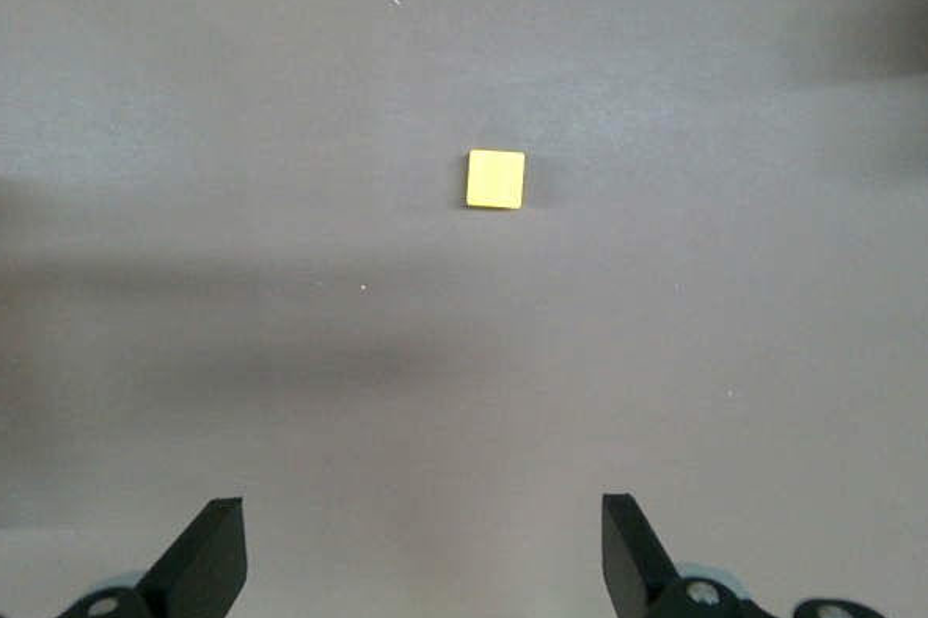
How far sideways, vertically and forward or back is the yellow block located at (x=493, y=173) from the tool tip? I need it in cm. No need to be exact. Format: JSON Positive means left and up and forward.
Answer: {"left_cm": -4, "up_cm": 12, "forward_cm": 41}
